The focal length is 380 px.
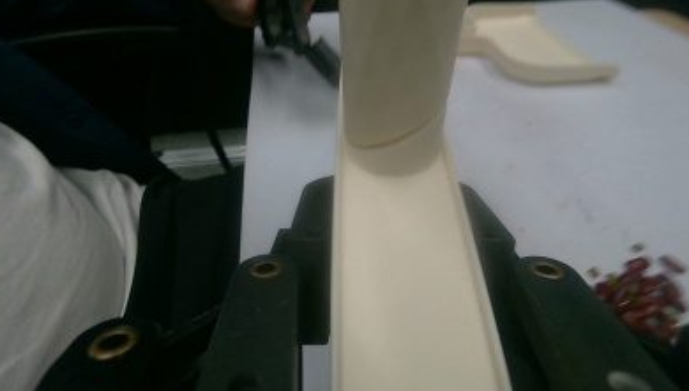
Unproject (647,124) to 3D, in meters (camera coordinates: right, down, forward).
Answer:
(0.243, -0.057, 0.300)

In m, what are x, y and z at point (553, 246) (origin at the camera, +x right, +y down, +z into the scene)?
(0.117, 0.029, 0.210)

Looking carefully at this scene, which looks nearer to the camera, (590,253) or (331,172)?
(590,253)

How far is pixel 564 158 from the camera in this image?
0.269m

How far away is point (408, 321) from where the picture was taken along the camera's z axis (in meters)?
0.069

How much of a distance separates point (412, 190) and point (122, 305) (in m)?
0.226

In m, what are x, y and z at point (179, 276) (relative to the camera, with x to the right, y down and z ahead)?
(-0.110, 0.054, 0.257)

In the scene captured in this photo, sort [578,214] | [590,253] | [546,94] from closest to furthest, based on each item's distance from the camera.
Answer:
[590,253], [578,214], [546,94]

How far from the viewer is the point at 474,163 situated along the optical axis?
26.6 cm

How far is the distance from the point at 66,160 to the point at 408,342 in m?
0.339

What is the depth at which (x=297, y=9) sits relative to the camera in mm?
276

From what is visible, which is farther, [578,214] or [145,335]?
[578,214]

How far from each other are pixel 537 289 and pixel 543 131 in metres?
0.267

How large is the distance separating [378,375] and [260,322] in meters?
0.022

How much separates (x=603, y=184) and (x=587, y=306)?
22.9 centimetres

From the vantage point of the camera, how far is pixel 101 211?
0.280 meters

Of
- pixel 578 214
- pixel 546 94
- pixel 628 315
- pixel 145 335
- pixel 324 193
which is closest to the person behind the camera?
pixel 145 335

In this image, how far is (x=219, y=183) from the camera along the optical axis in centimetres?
32.0

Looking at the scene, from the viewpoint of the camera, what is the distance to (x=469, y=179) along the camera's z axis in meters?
0.254

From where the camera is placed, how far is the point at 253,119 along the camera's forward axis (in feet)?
1.039

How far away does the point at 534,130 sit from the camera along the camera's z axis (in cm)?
29.7

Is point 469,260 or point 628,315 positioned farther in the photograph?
point 628,315

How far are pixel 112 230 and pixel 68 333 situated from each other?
8.4 cm
